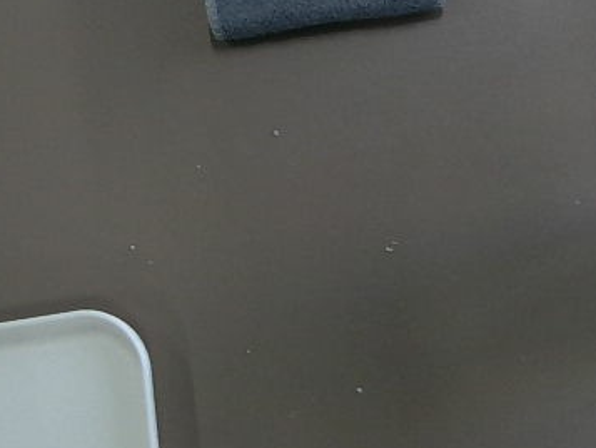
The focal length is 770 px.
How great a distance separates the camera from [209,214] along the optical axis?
403 millimetres

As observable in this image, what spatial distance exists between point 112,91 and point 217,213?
9.1 cm

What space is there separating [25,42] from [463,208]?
0.259 meters

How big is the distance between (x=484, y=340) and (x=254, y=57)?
18.5cm

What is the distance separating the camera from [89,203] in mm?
417

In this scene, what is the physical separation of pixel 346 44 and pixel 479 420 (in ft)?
0.646

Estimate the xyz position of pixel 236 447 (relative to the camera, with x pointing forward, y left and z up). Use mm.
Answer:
(388, 30, -109)

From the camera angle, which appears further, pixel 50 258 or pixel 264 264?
pixel 50 258

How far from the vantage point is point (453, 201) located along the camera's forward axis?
1.235 ft

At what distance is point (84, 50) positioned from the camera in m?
0.426

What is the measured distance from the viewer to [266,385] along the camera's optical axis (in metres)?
0.388

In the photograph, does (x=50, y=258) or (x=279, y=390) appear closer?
(x=279, y=390)

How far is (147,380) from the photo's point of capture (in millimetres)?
394

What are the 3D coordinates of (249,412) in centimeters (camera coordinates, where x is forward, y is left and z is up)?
(38.8, 2.4, -9.2)

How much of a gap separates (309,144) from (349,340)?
100mm

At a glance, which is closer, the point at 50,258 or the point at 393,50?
the point at 393,50

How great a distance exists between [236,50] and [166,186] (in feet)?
0.265

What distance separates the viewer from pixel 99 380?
405mm

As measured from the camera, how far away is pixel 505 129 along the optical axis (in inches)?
14.74

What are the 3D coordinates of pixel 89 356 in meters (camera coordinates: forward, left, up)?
(0.407, 0.107, -0.068)

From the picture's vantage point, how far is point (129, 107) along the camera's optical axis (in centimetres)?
41.8
